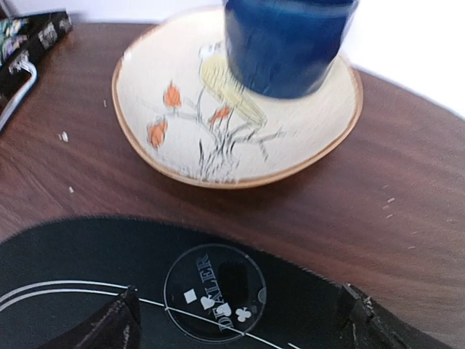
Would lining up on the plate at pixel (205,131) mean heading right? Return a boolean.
False
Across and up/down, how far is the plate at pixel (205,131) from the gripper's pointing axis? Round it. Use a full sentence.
To center the plate at pixel (205,131) on the tool axis, the gripper moves 2 centimetres left and 4 centimetres up.
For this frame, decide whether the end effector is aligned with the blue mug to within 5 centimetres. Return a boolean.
False
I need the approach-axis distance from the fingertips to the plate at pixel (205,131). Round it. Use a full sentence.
The along-axis distance from the fingertips to the plate at pixel (205,131) works out to 11 centimetres.
